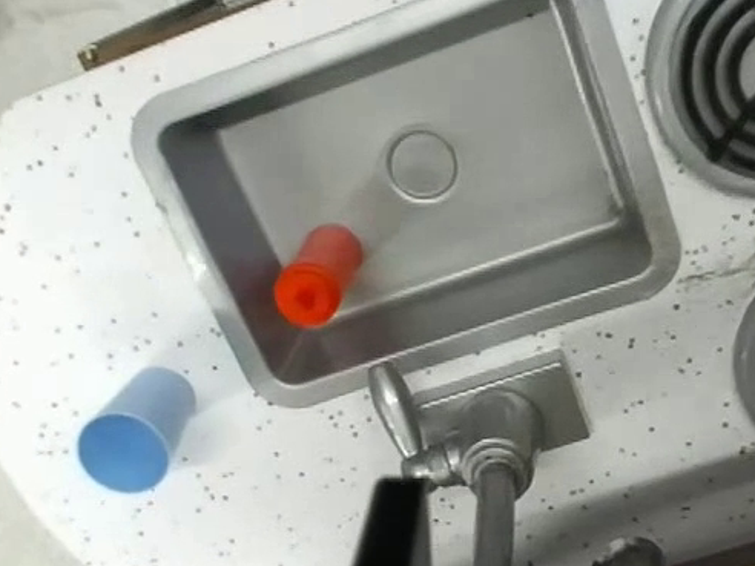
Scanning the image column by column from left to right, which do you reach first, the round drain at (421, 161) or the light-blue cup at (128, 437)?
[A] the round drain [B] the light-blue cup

[B] the light-blue cup

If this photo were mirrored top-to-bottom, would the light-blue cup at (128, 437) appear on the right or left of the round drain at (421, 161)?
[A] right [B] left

[B] left

